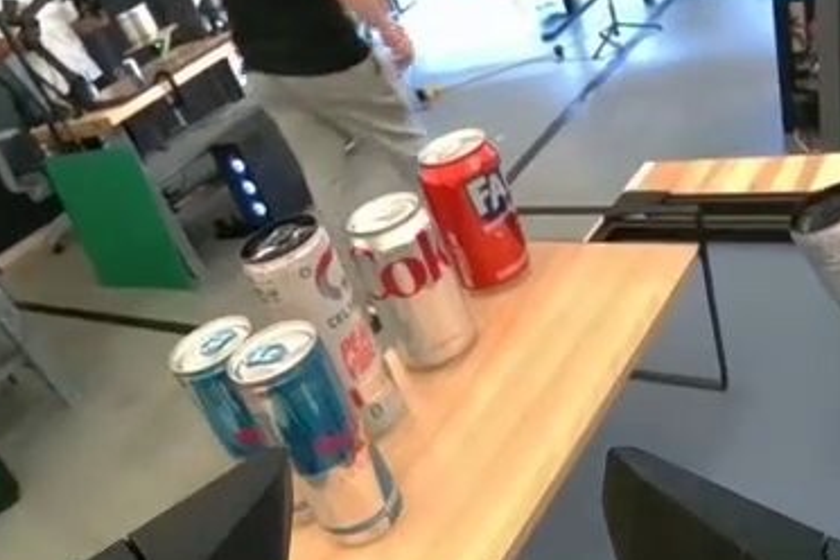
Does the slim blue can @ 278,366 need to move down or up in the image so that it reaches the red can @ 466,186?
[A] up [B] down
=> A
The slim blue can @ 278,366 doesn't move. Which way, right or left, does the red can @ 466,186 need to travel in the image to reach it?
[A] right [B] left
=> B
